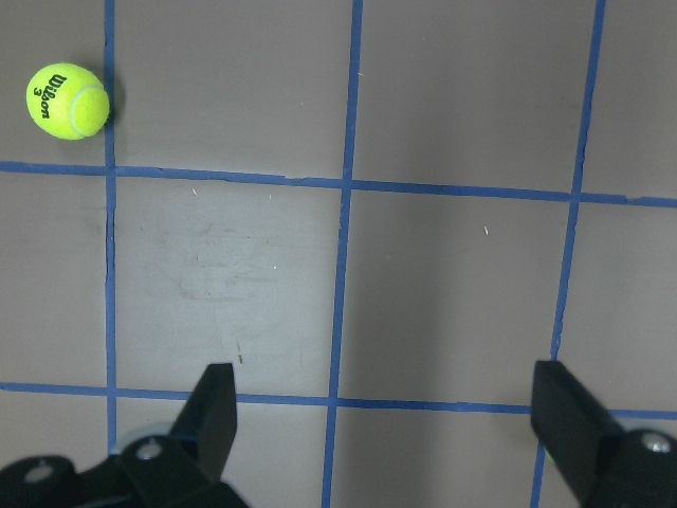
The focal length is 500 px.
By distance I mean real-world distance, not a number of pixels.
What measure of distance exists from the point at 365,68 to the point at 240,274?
24.2cm

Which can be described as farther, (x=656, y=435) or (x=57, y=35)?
(x=57, y=35)

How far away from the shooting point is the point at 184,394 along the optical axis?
0.528 meters

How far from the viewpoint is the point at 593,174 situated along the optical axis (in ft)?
1.670

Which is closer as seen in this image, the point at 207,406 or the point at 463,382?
the point at 207,406

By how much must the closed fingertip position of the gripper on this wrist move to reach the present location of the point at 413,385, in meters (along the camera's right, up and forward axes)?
(0.060, -0.106, 0.377)

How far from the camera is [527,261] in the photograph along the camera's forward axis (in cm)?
52.0

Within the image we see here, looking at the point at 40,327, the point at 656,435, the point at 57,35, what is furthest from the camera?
the point at 40,327

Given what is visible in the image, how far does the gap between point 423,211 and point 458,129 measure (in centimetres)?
8.9

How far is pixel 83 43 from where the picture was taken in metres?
0.474

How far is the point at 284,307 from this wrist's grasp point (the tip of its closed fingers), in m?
0.368

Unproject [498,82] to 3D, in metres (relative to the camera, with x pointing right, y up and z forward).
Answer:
(0.151, 0.170, 0.493)

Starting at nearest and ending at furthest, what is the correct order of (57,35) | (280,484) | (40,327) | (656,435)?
(656,435)
(57,35)
(40,327)
(280,484)

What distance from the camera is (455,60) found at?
1.602 ft

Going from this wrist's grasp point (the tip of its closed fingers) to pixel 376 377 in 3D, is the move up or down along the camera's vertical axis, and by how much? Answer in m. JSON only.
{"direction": "down", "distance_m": 0.096}

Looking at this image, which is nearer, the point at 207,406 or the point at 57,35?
the point at 207,406

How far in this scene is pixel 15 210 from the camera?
495mm

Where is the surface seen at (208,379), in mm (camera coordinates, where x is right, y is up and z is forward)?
(-37, -34, 131)

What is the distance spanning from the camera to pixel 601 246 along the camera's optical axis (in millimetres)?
520

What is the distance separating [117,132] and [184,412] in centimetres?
44.4

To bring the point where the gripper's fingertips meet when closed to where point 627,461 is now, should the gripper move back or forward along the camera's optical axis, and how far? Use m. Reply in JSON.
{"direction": "back", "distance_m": 0.066}

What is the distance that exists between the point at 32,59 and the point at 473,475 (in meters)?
0.628

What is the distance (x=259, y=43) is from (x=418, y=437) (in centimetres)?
44.3

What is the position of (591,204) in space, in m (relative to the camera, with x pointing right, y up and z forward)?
(0.254, 0.049, 0.514)

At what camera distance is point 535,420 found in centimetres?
14.2

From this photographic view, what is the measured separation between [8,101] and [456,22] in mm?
443

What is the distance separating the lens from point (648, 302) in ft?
1.744
